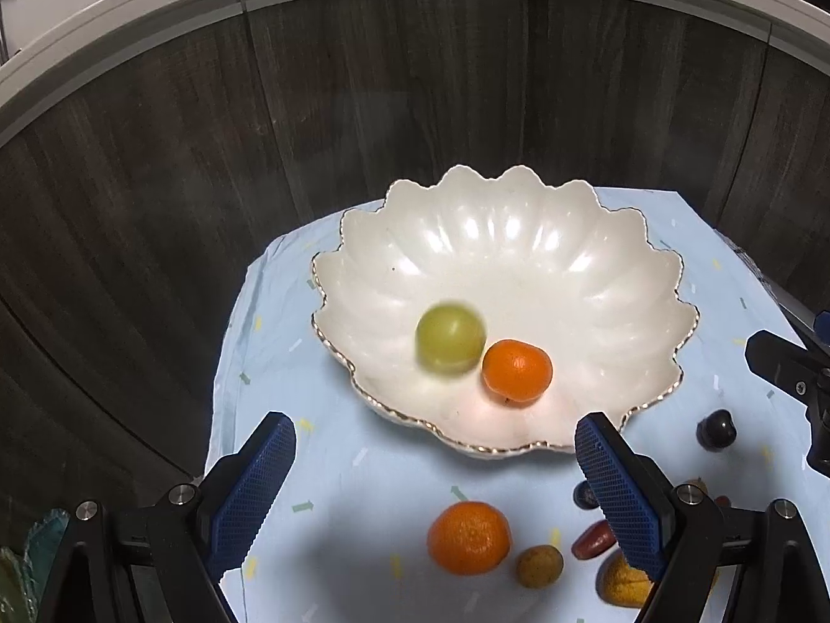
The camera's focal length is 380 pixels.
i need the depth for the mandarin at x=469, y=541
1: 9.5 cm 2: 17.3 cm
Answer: 2: 17.3 cm
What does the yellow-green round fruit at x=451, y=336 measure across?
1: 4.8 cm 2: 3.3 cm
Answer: 1: 4.8 cm
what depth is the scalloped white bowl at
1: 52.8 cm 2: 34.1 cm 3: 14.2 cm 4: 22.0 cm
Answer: 2: 34.1 cm
